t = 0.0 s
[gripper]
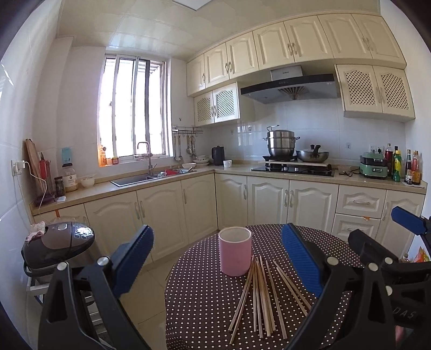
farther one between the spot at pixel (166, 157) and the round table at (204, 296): the spot at pixel (166, 157)
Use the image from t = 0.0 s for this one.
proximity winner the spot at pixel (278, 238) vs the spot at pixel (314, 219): the spot at pixel (278, 238)
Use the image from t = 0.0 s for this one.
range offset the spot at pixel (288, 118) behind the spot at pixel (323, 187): 0.58m
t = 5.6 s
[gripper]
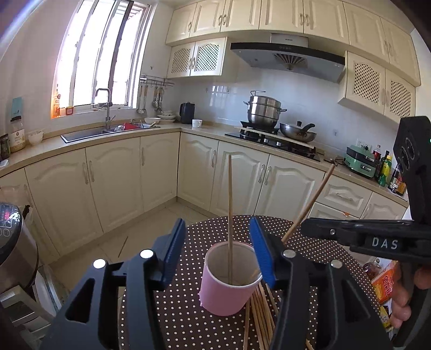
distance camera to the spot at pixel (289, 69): 1.15m
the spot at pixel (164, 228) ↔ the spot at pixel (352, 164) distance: 1.46m
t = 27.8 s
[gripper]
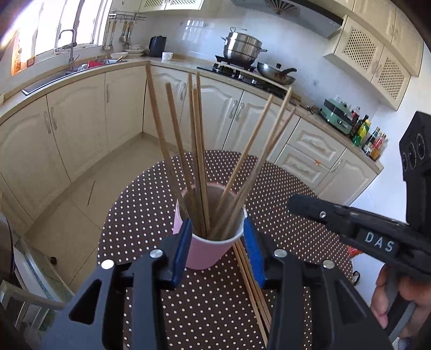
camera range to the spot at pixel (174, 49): 1.27m
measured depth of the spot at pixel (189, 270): 0.21m
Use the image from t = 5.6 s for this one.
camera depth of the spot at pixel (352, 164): 0.85m
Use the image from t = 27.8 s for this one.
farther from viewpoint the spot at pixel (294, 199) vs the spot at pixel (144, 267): the spot at pixel (294, 199)
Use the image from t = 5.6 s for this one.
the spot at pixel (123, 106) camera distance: 1.34m
